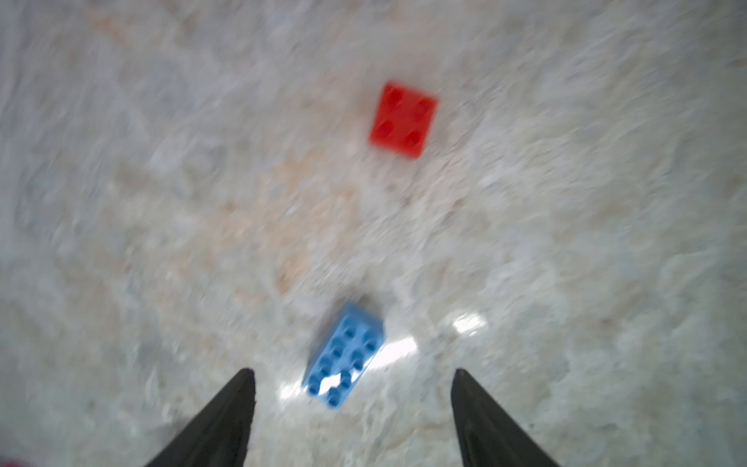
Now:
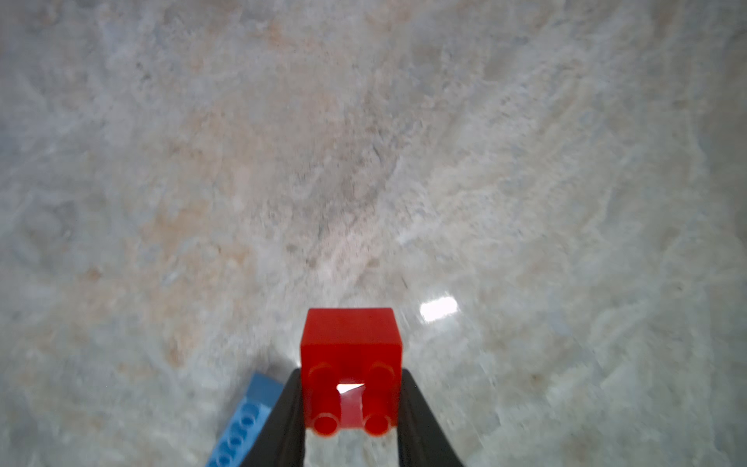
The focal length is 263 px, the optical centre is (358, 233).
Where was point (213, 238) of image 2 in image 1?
[329, 177]
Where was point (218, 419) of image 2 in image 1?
[310, 347]
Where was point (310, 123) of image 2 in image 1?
[416, 82]
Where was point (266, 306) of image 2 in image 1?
[365, 240]
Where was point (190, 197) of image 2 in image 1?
[315, 142]
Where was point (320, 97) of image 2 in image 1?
[426, 61]
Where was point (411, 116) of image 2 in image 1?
[499, 75]
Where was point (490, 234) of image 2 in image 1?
[564, 179]
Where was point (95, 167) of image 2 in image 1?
[246, 117]
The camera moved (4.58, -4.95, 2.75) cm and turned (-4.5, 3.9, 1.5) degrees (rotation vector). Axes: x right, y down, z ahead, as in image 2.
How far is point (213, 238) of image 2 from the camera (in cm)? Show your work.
In image 1: (329, 177)
Lens distortion: small
Without the rotation = (329, 177) rotated by (4.5, -3.9, -1.5) degrees = (308, 155)
Shift in x = 308 - 213 = 95 px
Pixels from centre = 308 - 358 = -50 px
Depth = (focal length * move right - pixels from centre * move ahead) / shift = (263 * 4.58 - (-50) * 2.75) / 95 = (1204.54 - (-137.5)) / 95 = 1342.04 / 95 = 14.1 cm
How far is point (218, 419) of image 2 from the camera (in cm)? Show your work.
In image 1: (310, 347)
Lens distortion: small, but non-square pixels can throw off triangulation
Depth by eye ~ 17.4 cm
